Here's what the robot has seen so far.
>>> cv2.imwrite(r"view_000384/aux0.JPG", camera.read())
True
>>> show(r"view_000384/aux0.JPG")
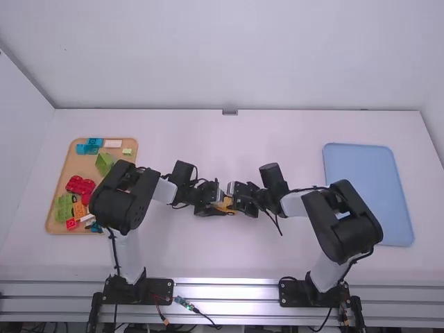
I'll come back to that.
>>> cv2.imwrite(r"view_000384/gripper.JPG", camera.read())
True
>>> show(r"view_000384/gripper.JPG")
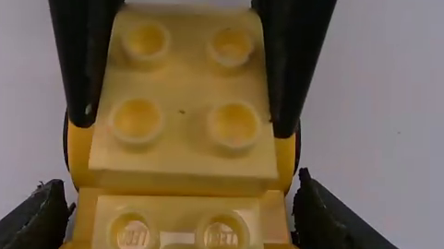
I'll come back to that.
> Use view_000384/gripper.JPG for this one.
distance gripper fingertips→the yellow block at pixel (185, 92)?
3.9 centimeters
